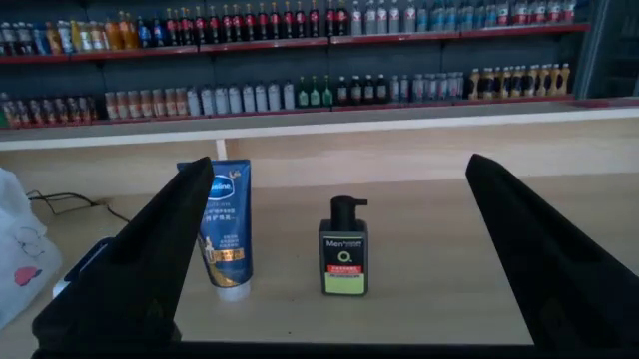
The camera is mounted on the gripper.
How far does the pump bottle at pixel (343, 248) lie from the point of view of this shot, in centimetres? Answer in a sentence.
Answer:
From where the picture was taken, the pump bottle at pixel (343, 248) is about 39.9 cm away.
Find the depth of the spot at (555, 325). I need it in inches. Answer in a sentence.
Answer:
From the viewpoint of this photo, the spot at (555, 325) is 3.1 in away.
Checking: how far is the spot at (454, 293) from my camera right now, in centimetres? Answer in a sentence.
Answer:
From where the picture was taken, the spot at (454, 293) is about 43.1 cm away.
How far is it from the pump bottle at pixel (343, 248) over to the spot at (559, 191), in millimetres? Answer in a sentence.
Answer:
A straight line from the pump bottle at pixel (343, 248) to the spot at (559, 191) would be 556 mm long.
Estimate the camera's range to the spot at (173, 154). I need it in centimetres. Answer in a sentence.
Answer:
The spot at (173, 154) sits 70.5 cm from the camera.
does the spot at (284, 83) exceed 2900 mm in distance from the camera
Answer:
no
